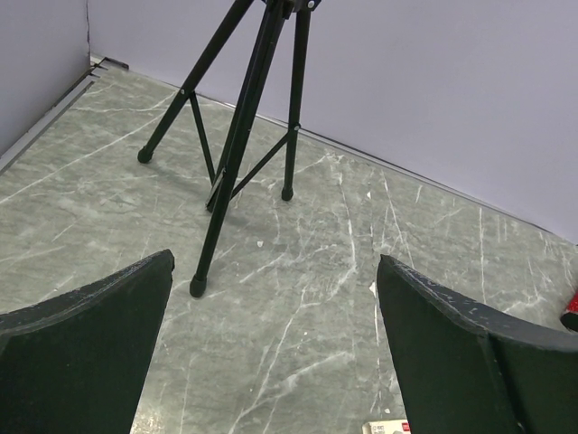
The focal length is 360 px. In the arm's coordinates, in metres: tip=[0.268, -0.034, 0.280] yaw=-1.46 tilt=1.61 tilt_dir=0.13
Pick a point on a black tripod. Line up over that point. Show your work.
Black tripod: at (254, 94)
Spot straight below the gripper: (179, 410)
Offset right in the image ~ -0.012 m (as if seen from straight overhead; perspective puts the point's pixel right of the landing spot)
Offset up in the image ~ 0.202 m
Image right, in the arm's axes = (cos(yaw), sin(yaw)) = (cos(-1.46), sin(-1.46)) = (0.111, -0.994)
Image up, in the arm's axes = (-sin(yaw), cos(yaw)) = (0.994, 0.111)
Move = offset right * image right + offset up * image up = -0.012 * (0.111, -0.994) + 0.202 * (0.994, 0.111) = (0.199, 0.034) m
Target = tip + move = (0.268, -0.034) + (0.199, 0.034) = (0.467, 0.000) m
Distance to move = sqrt(0.199**2 + 0.034**2) = 0.202 m
Lined up before the move (within 0.02 m)? 0.202 >= 0.02, so no
